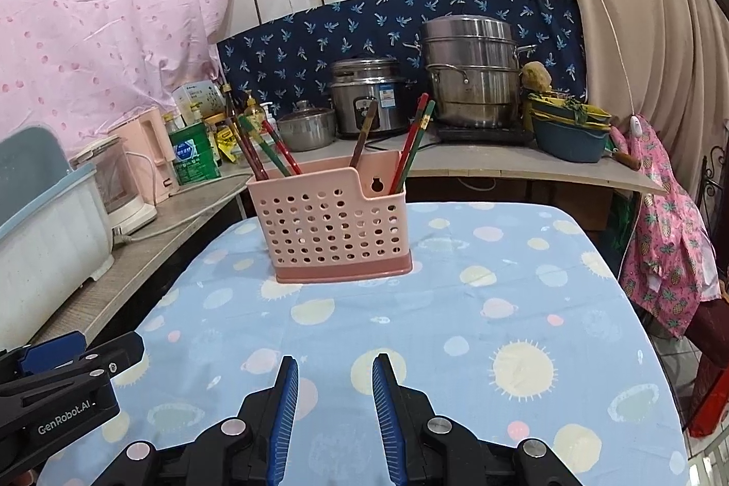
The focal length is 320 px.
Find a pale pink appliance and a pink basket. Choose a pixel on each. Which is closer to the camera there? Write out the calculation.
Pale pink appliance: pixel (145, 139), depth ≈ 62.6 cm
Pink basket: pixel (331, 223), depth ≈ 37.0 cm
Depths: 37.0 < 62.6
Closer: pink basket
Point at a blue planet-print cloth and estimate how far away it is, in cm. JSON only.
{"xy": [508, 321], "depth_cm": 29.8}
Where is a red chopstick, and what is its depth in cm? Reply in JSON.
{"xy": [423, 100], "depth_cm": 31.2}
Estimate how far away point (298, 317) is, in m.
0.369
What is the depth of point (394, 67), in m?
0.796
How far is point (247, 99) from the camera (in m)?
1.014
